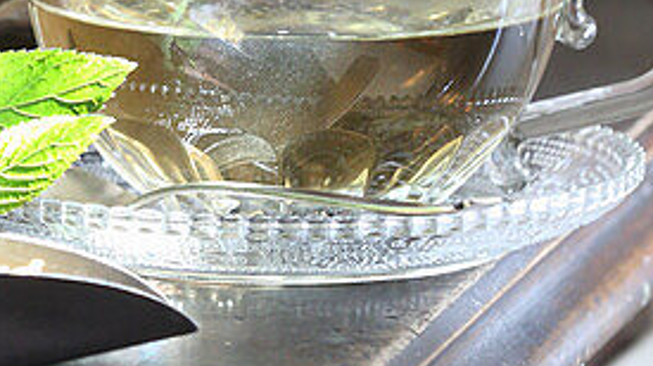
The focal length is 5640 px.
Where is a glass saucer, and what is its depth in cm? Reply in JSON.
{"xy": [335, 224], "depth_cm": 106.1}
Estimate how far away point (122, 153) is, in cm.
107.8
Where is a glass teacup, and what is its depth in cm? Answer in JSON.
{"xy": [335, 20], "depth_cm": 105.7}
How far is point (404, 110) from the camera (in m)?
1.062
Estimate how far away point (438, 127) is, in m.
1.068
